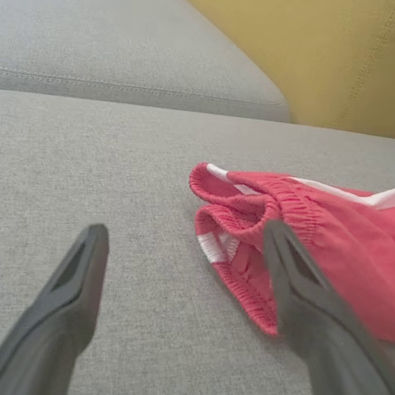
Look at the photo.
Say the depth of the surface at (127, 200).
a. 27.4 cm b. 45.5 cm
a

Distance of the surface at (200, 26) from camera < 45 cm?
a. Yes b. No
b

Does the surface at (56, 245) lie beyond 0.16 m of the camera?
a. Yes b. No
a

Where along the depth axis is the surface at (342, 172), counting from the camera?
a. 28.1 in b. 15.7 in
b

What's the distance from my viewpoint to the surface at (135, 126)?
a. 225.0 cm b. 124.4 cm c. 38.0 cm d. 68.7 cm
c

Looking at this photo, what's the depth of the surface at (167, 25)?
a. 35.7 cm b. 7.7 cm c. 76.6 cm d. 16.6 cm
c

